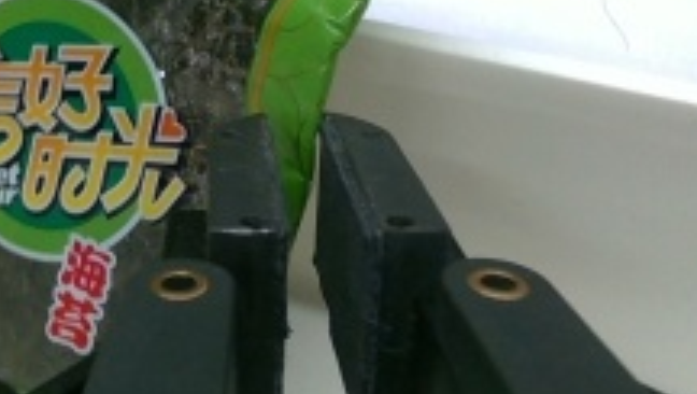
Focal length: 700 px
Depth comparison between point x=295, y=30 and point x=566, y=156: which is farther?
a. point x=295, y=30 b. point x=566, y=156
-> b.
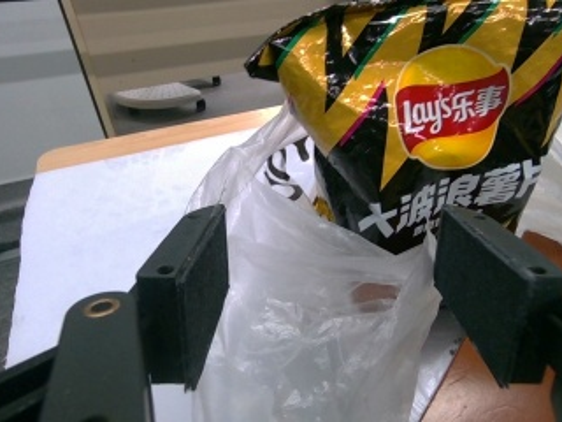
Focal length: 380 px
Depth comparison between point x=329, y=122 and point x=183, y=262: which is farther?
a. point x=183, y=262 b. point x=329, y=122
-> b.
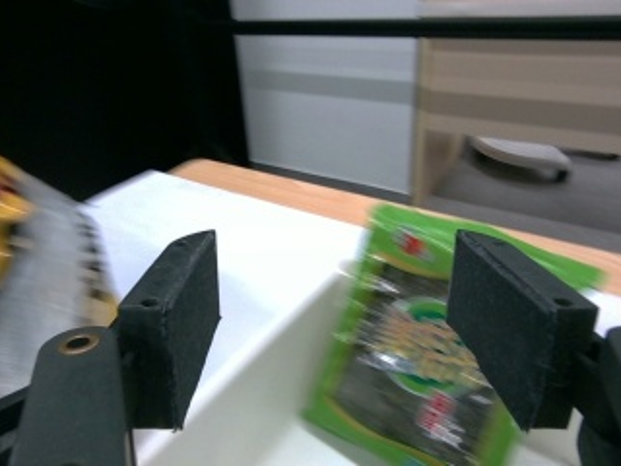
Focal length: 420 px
Depth comparison between the green snack packet seen at x=414, y=358 and point x=12, y=32: which is farther?
a. the green snack packet seen at x=414, y=358 b. point x=12, y=32
-> b.
